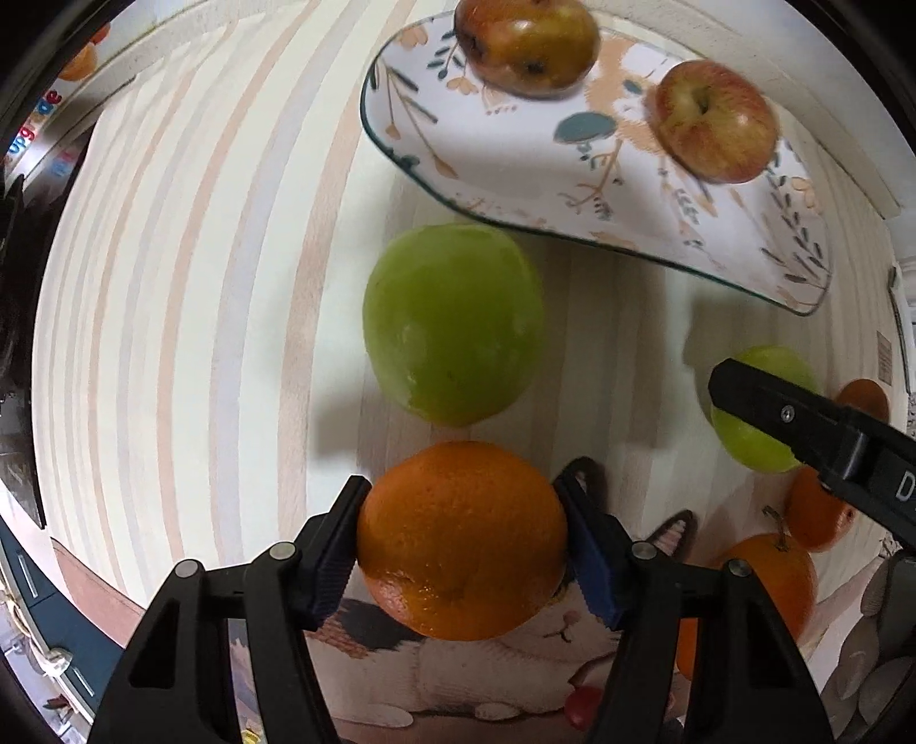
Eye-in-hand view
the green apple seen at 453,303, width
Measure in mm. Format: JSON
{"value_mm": 50}

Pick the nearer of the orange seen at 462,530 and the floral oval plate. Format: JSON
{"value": "orange"}

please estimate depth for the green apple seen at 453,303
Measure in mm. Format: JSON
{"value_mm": 81}

